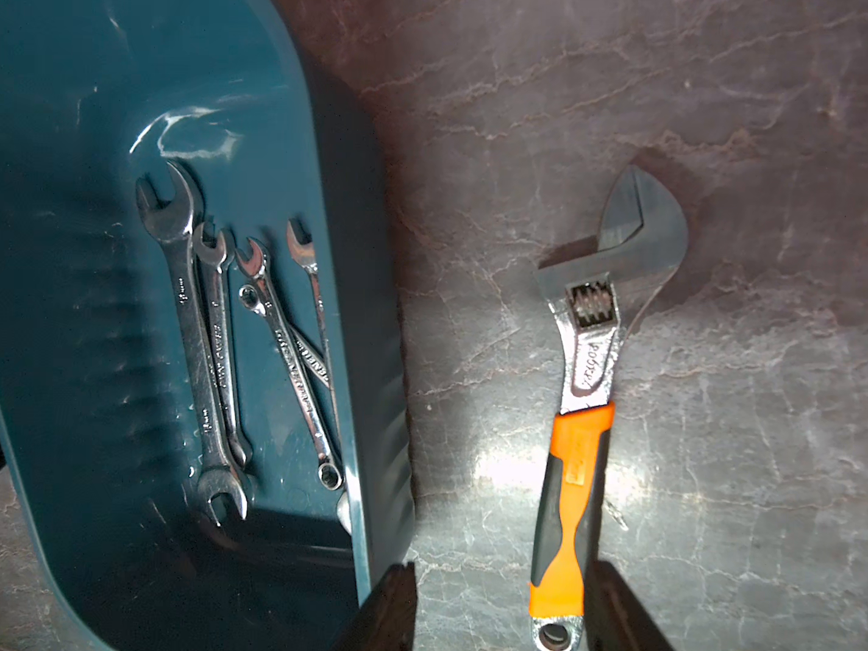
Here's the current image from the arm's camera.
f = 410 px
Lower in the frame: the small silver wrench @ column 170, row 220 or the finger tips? The finger tips.
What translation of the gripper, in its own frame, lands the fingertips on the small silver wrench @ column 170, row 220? Left by 16 cm / up by 5 cm / forward by 14 cm.
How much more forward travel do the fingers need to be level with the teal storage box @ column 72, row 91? About 13 cm.
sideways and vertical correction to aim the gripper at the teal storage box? Left by 18 cm / up by 10 cm.
